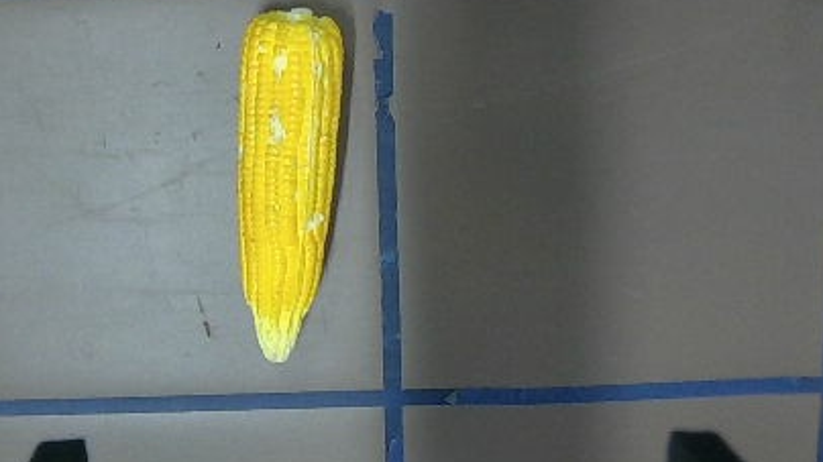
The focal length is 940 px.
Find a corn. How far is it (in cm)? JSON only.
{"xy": [294, 53], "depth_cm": 44.2}
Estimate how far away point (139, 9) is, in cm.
48.8
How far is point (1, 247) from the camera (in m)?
0.52
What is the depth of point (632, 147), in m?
0.49
